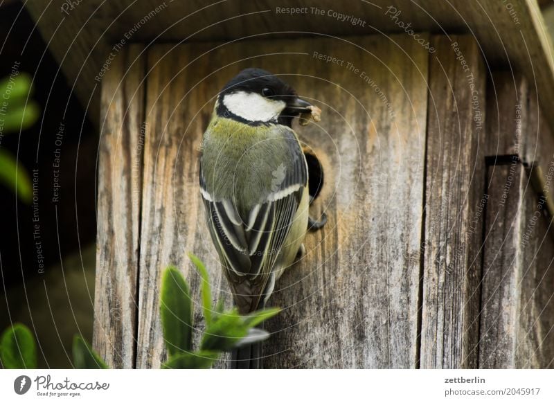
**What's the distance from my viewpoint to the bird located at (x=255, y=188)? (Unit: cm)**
From the viewpoint of this photo, the bird located at (x=255, y=188) is 53.3 cm away.

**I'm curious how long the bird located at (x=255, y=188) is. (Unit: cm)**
In real life, the bird located at (x=255, y=188) is about 13.7 cm long.

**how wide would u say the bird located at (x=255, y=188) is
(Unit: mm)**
From the image, the width of the bird located at (x=255, y=188) is estimated at 49 mm.

